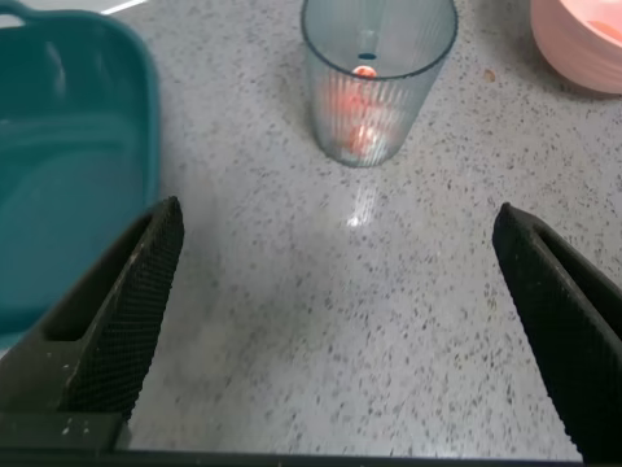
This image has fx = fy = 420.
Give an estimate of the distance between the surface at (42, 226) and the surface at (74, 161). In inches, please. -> 2.1 inches
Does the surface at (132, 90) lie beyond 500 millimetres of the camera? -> No
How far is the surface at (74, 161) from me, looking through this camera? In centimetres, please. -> 31.0 centimetres
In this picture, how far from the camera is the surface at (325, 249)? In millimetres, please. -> 290 millimetres
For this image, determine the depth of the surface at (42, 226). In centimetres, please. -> 29.4 centimetres
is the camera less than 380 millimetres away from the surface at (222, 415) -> Yes
